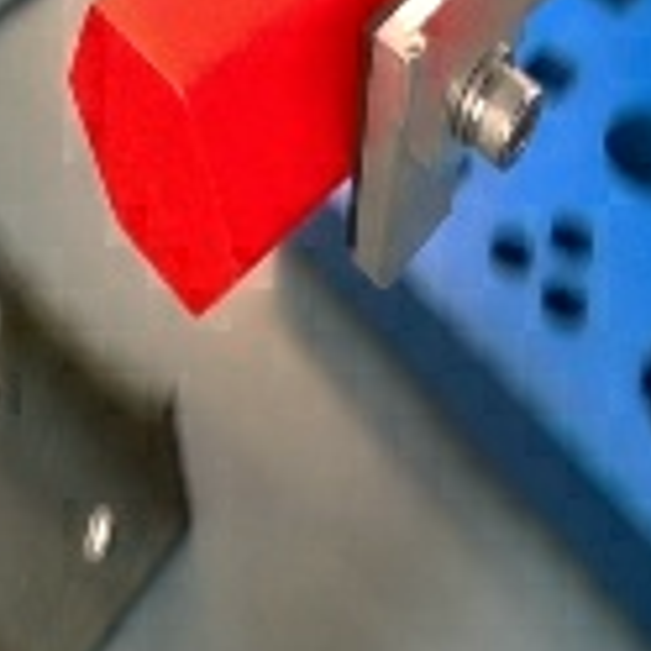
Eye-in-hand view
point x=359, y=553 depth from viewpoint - 33.8 centimeters
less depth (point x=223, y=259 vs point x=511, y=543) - point x=223, y=259
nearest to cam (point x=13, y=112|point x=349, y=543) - point x=349, y=543
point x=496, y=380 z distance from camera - 32.7 centimeters
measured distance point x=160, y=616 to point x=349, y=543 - 7.9 centimeters
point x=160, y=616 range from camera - 32.3 centimeters
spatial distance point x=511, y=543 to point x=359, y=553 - 6.2 centimeters
